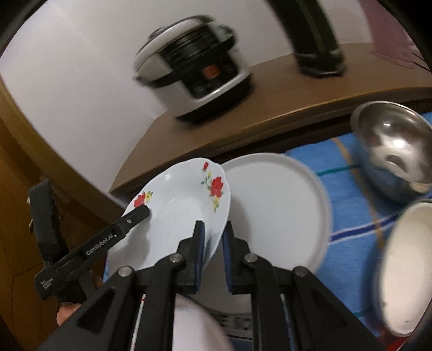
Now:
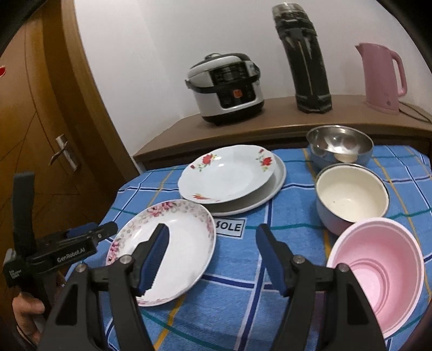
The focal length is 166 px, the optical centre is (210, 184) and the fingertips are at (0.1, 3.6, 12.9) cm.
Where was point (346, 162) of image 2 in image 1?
[424, 194]
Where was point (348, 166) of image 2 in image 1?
[430, 204]
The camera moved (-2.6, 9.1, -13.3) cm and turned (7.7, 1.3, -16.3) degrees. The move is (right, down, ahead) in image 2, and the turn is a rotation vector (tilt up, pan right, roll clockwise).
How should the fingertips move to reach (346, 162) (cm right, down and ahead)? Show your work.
In image 1: (424, 194)
Lens distortion: too large to triangulate
Depth by eye: about 17.2 cm
Right of the camera: about 18.9 cm
Down from the camera: about -3.1 cm
From the fingertips = (right, down, depth) - fingertips = (18.9, -3.1, 17.2) - (0.1, 3.6, 12.9) = (18.8, -6.7, 4.3) cm
Would closing now pinch that exact spot? no
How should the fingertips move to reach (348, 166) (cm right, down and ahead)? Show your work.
In image 1: (430, 204)
Lens distortion: too large to triangulate
Depth by eye: about 16.7 cm
Right of the camera: about 18.8 cm
Down from the camera: about -2.5 cm
From the fingertips = (right, down, depth) - fingertips = (18.8, -2.5, 16.7) - (0.1, 3.6, 12.9) = (18.7, -6.1, 3.8) cm
Would closing now pinch that exact spot? no
